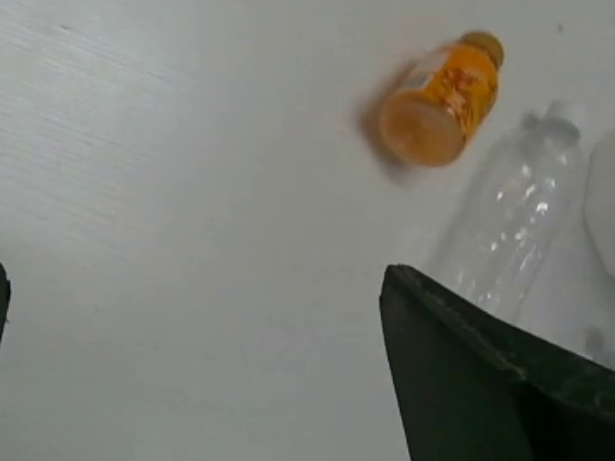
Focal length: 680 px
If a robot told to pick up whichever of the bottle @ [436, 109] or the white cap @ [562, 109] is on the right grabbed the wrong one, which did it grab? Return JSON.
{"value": "the bottle"}
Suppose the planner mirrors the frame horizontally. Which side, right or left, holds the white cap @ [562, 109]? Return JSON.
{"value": "left"}
